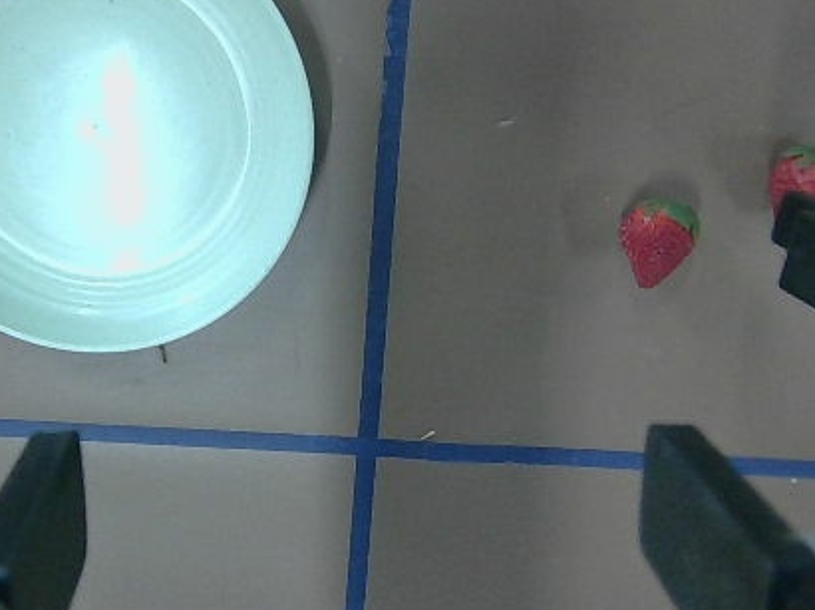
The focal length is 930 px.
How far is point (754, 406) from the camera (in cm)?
44.6
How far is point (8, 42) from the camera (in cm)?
40.5
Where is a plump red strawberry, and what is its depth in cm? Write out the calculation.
Position in the image: (660, 229)
Opposite edges: (630, 259), (691, 208)
Apparent size = sqrt((691 - 630)**2 + (259 - 208)**2) = 80 px
Real size ~ 3.6 cm
Depth = focal length * real size / apparent size = 930 * 3.6 / 80 = 41.9 cm
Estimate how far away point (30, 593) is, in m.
0.116
